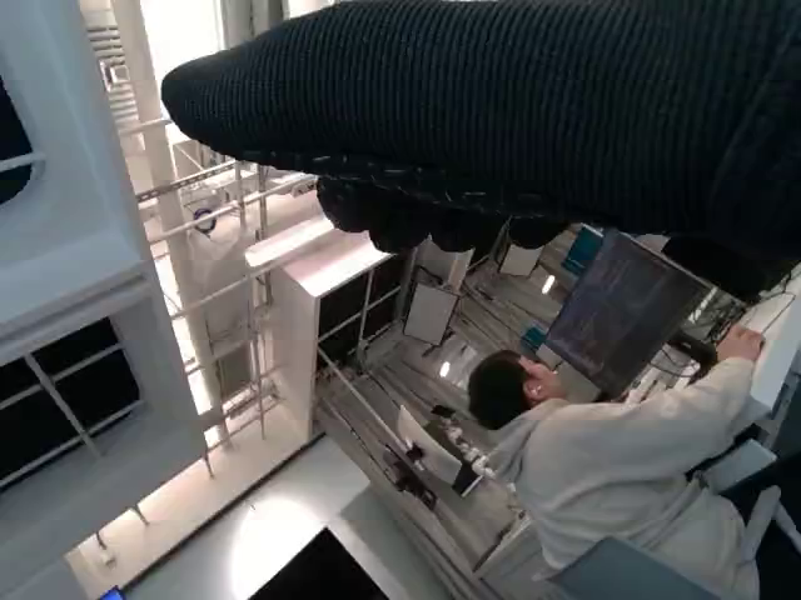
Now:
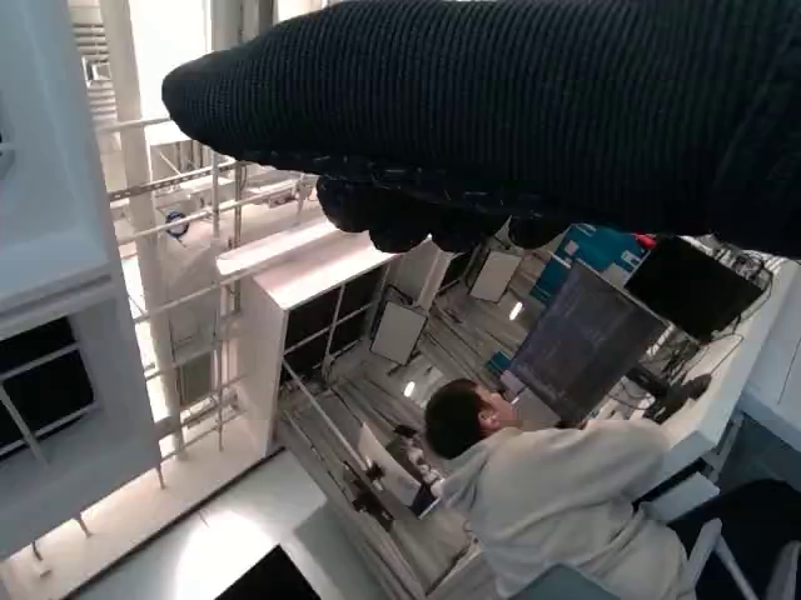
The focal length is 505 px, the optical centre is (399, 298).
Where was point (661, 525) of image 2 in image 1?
[716, 495]
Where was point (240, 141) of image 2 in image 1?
on the gripper
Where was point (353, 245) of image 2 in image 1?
hidden
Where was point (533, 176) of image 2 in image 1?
on the gripper
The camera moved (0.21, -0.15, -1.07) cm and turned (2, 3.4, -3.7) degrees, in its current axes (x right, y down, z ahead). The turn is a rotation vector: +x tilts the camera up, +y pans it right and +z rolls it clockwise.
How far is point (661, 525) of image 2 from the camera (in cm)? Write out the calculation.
In image 1: (716, 495)
Lens distortion: small
With the camera's turn undone = (716, 495) rotated by (-2, -3.4, 3.7) degrees = (667, 527)
Parallax in x = 667 - 661 = 6 px, too small to triangulate
Depth ≈ 88.6 cm
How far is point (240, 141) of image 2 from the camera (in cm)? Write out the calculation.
In image 1: it moves with the camera, so can't triangulate
Depth ≈ 8.3 cm
